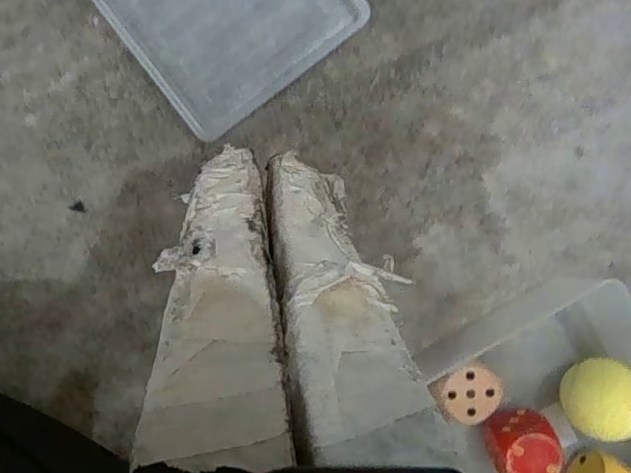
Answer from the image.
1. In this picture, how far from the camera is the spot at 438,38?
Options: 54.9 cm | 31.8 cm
54.9 cm
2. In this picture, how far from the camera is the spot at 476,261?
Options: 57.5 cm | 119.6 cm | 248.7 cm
57.5 cm
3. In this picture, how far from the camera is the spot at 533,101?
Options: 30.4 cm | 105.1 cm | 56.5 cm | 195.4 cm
56.5 cm
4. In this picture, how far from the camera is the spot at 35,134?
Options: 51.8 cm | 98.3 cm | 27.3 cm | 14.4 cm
51.8 cm
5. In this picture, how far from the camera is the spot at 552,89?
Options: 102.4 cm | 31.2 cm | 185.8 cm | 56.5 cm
56.5 cm
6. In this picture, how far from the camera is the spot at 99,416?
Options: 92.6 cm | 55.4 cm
55.4 cm
